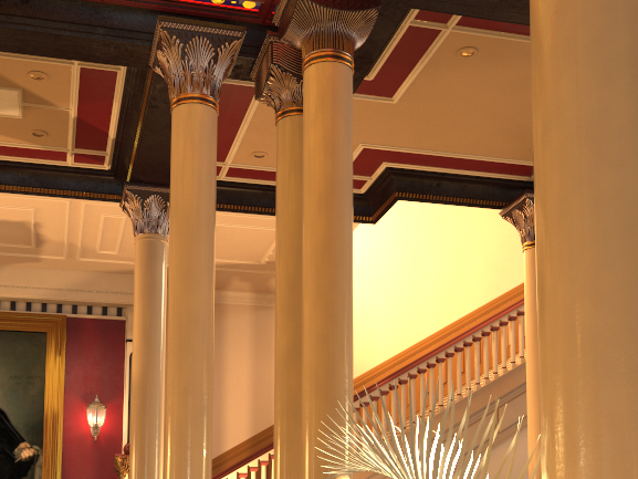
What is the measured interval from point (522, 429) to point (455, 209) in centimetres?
592

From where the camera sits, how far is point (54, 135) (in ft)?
33.4

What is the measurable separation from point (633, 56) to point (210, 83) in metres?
6.27

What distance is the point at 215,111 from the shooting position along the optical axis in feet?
25.4

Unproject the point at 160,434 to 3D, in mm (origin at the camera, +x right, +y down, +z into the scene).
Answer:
(-1643, 2020, 9938)

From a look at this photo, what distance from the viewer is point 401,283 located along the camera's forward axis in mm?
16905

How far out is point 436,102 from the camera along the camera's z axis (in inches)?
379

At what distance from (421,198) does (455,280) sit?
20.5 feet

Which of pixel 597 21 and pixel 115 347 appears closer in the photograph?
pixel 597 21

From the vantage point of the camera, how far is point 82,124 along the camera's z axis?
9.95 m

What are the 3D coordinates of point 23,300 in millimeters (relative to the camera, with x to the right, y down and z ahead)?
(-4489, 919, 14742)

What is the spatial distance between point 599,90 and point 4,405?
13.8 m

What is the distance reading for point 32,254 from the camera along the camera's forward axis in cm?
1405

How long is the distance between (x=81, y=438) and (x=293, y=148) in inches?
326

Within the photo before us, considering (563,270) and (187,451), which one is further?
(187,451)

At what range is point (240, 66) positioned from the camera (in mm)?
8316

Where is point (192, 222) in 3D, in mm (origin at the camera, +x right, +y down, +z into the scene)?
(-940, -112, 7322)

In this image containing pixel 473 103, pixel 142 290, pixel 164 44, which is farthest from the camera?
pixel 142 290

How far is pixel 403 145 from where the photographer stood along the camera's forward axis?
10517 millimetres

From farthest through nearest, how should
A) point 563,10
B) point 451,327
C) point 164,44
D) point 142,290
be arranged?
1. point 451,327
2. point 142,290
3. point 164,44
4. point 563,10

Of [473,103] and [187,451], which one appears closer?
[187,451]

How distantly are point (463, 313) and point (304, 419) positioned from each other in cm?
1101

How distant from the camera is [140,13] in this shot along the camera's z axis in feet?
26.1
